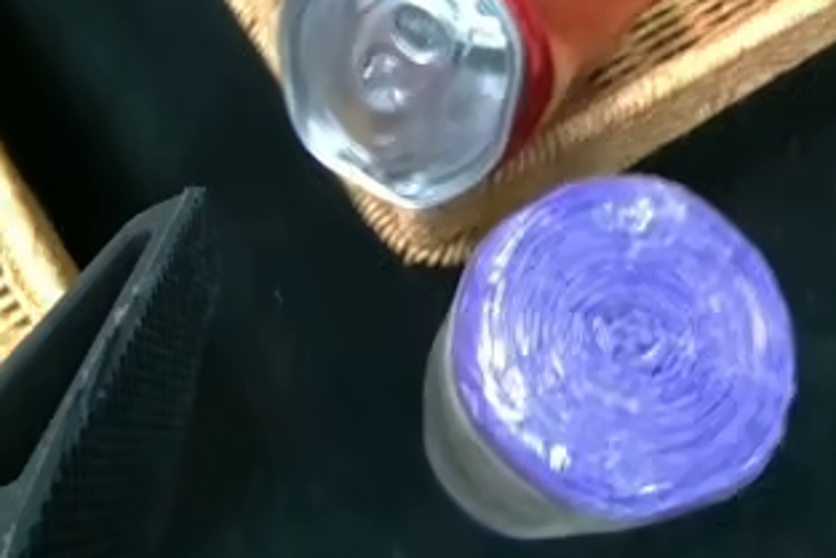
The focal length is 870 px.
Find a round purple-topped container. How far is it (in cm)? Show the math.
Location: (615, 348)
Endpoints: (589, 179), (622, 527)
Apparent size = √((622 - 589)² + (527 - 179)²) = 350 px
Physical size ≈ 6.3 cm
Depth = focal length · physical size / apparent size = 870 · 6.3 / 350 = 15.7 cm
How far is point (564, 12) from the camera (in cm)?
18.3
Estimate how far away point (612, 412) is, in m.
0.150
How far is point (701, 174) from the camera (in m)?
0.299
